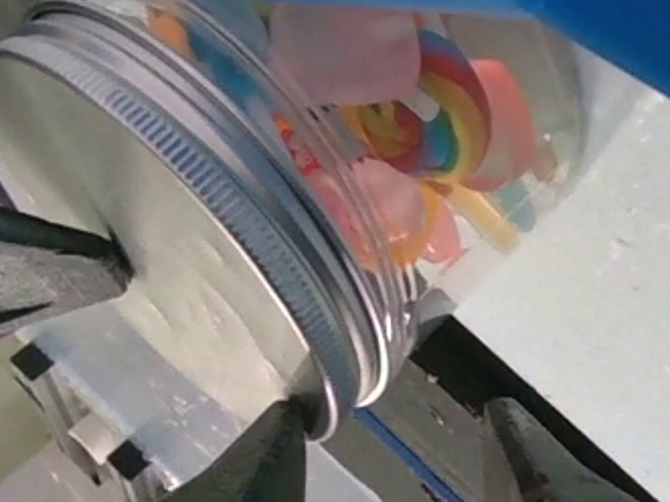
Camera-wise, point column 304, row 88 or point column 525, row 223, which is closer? point column 304, row 88
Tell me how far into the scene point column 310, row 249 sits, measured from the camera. 12.2 centimeters
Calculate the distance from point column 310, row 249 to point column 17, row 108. 5.5 centimeters
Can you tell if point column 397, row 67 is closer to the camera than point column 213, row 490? no
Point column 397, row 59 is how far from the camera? 12.9 centimeters
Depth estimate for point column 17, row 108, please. 14.2 centimeters
